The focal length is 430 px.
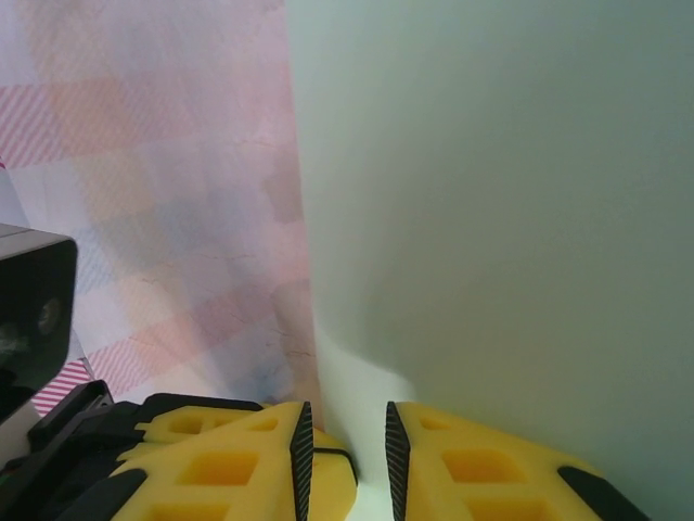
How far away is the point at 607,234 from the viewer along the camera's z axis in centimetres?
5.8

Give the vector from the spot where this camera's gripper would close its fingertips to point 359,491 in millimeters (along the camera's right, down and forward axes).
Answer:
(4, 40, 46)

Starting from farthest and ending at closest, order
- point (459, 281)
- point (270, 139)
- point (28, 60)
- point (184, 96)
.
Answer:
point (28, 60) > point (184, 96) > point (270, 139) > point (459, 281)

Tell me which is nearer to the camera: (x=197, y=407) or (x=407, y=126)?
(x=407, y=126)

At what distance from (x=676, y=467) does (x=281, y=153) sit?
0.094m

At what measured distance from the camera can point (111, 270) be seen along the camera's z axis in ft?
0.895

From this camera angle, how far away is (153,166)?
162 mm

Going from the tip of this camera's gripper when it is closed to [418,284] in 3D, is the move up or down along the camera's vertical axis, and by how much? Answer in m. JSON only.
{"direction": "up", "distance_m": 0.030}

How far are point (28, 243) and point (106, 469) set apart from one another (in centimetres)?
6.4

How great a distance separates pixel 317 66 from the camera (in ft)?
0.277

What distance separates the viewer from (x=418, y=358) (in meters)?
0.095

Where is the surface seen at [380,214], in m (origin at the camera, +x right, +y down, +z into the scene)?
(0.008, -0.010, 0.087)

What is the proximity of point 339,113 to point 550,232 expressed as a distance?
0.150 ft

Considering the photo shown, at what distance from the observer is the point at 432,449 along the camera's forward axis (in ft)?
0.225

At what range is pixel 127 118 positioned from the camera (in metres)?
0.163

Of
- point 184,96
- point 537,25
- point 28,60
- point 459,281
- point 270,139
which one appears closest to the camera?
point 537,25

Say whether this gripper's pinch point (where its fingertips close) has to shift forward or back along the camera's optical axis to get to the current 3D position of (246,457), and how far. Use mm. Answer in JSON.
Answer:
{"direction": "back", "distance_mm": 23}

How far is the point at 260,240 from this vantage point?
4.89 inches

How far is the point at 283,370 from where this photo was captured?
14.5 centimetres

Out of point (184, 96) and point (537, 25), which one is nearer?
point (537, 25)

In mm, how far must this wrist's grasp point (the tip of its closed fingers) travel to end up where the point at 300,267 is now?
42

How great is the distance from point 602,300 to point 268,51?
0.266ft

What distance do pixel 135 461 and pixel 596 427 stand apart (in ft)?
0.245

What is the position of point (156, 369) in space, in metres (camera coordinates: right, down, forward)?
(-0.123, 0.071, 0.281)

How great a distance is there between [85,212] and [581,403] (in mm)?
288

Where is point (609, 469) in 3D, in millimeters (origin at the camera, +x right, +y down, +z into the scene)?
(45, 35, 71)

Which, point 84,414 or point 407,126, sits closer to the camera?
point 407,126
